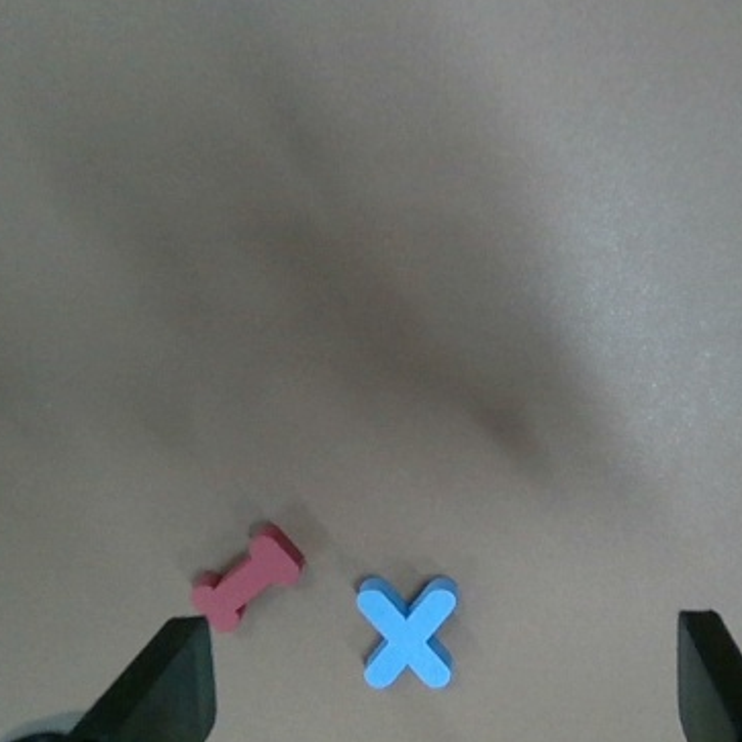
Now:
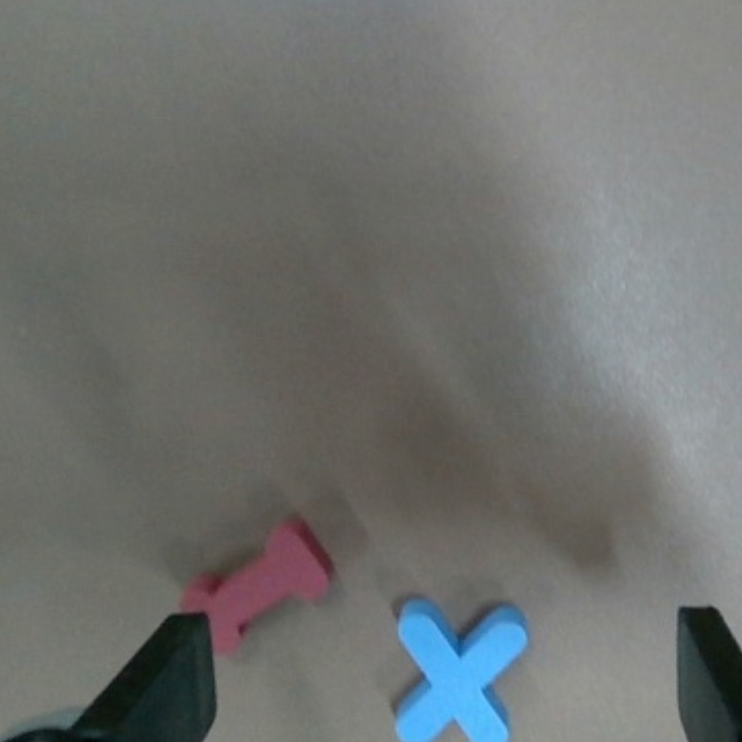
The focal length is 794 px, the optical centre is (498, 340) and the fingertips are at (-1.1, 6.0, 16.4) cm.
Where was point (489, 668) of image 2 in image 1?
[431, 625]
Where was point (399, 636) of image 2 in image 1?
[358, 607]
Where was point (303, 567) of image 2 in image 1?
[280, 562]
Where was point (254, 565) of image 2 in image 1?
[242, 564]
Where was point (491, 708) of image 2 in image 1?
[436, 655]
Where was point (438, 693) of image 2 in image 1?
[393, 648]
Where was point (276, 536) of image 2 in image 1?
[257, 541]
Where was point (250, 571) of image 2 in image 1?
[239, 569]
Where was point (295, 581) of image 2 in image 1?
[275, 573]
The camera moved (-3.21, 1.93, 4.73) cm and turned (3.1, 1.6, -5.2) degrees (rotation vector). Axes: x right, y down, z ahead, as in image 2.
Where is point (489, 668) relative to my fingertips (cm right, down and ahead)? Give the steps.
Same point in image 1: (431, 625)
Lens distortion: small
Without the rotation = (431, 625) rotated by (-3.1, -1.6, 5.2) degrees = (379, 667)
Disparity in x = 379 - 489 = -110 px
Pixels from centre = 379 - 498 = -119 px
Depth = (focal length * move right - pixels from centre * move ahead) / disparity = (794 * (-3.21) - (-119) * 4.73) / (-110) = (-2548.74 - (-562.87)) / (-110) = -1985.87 / (-110) = 18.1 cm
Right of the camera = (x - centre x) * depth / focal length = (489 - 498) * 18.1 / 794 = -0.2 cm
Down from the camera = (y - centre y) * depth / focal length = (668 - 340) * 18.1 / 794 = 7.5 cm
From the fingertips = (right, down, depth) - fingertips = (-0.2, 7.5, 18.1) - (-1.1, 6.0, 16.4) = (0.9, 1.5, 1.7) cm
Would closing now pinch that exact spot? no
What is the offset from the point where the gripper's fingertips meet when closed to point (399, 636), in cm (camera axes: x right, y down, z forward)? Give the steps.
Same point in image 1: (358, 607)
Lens distortion: small
Without the rotation = (358, 607) rotated by (-3.1, -1.6, 5.2) degrees = (306, 642)
Disparity in x = 306 - 399 = -93 px
Pixels from centre = 306 - 498 = -192 px
Depth = (focal length * move right - pixels from centre * move ahead) / disparity = (794 * (-3.21) - (-192) * 4.73) / (-93) = (-2548.74 - (-908.16)) / (-93) = -1640.58 / (-93) = 17.6 cm
Right of the camera = (x - centre x) * depth / focal length = (399 - 498) * 17.6 / 794 = -2.2 cm
Down from the camera = (y - centre y) * depth / focal length = (636 - 340) * 17.6 / 794 = 6.6 cm
From the fingertips = (right, down, depth) - fingertips = (-2.2, 6.6, 17.6) - (-1.1, 6.0, 16.4) = (-1.1, 0.6, 1.2) cm
Would closing now pinch that exact spot? maybe
